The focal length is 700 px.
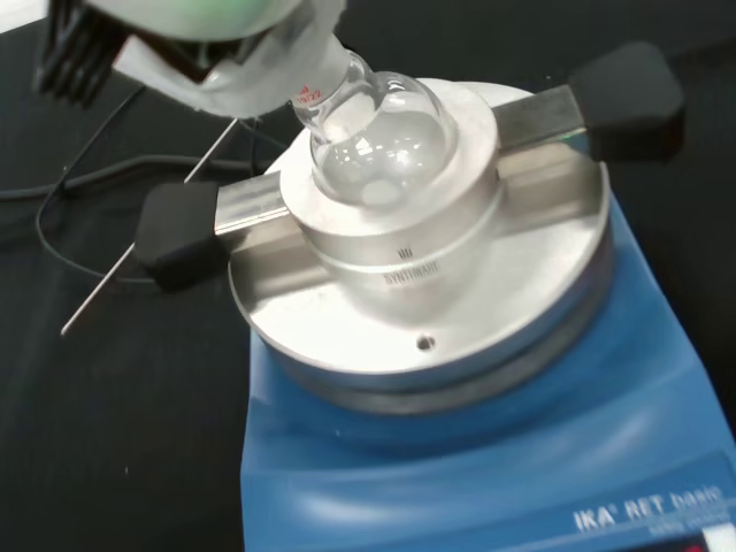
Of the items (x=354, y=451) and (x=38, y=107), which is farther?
(x=38, y=107)

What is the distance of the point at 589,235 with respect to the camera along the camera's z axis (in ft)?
0.82

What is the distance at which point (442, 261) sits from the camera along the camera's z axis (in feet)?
0.81

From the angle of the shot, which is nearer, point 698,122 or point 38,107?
point 698,122

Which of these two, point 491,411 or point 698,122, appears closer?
point 491,411

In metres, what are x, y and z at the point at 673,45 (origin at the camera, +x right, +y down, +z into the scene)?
(0.178, -0.137, 0.419)

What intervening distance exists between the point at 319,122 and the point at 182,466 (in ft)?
0.60

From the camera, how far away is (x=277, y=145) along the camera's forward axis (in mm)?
463

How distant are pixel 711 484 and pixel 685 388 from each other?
34mm

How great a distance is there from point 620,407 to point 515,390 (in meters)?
0.04

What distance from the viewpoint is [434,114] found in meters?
0.23

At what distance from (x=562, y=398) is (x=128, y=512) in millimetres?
200

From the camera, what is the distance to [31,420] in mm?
370

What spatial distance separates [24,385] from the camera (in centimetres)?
38.7

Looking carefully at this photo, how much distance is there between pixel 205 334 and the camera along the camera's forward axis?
375mm

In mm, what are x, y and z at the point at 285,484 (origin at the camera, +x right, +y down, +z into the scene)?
(-32, 78, 264)

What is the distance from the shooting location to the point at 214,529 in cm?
30.3

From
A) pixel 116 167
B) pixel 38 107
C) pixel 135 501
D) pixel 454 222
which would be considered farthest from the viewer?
pixel 38 107

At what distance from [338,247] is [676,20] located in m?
0.31

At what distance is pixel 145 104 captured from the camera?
0.54 m

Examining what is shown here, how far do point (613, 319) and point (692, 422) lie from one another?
0.153 ft

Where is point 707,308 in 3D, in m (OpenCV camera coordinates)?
(0.145, 0.014, 0.306)

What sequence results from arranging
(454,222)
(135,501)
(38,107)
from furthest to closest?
(38,107), (135,501), (454,222)
